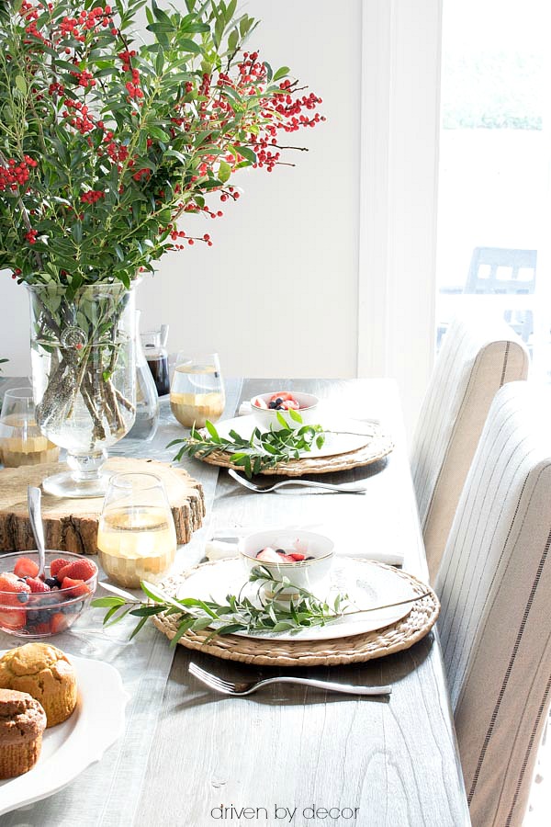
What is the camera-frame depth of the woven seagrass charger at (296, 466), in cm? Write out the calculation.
Edges: (209, 465), (392, 441)
Real size across the view ~ 30.9 cm
Size in the image = sqrt((392 - 209)**2 + (465 - 441)**2) = 185 px
Focal length ~ 940 px
Distance from the camera = focal length * real size / size in the image = 940 * 30.9 / 185 = 157.0 cm
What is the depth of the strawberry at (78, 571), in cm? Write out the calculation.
Edges: (58, 570), (96, 570)
Real size across the view ~ 4.1 cm
Size in the image = 96 - 58 = 38 px
Distance from the camera = focal length * real size / size in the image = 940 * 4.1 / 38 = 101.4 cm
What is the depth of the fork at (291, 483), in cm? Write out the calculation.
Edges: (230, 476), (366, 493)
Real size across the view ~ 21.7 cm
Size in the image = sqrt((366 - 230)**2 + (493 - 476)**2) = 137 px
Distance from the camera = focal length * real size / size in the image = 940 * 21.7 / 137 = 148.9 cm
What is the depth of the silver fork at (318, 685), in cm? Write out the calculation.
Edges: (187, 670), (390, 694)
Real size across the view ~ 19.2 cm
Size in the image = sqrt((390 - 187)**2 + (694 - 670)**2) = 204 px
Distance from the camera = focal length * real size / size in the image = 940 * 19.2 / 204 = 88.5 cm
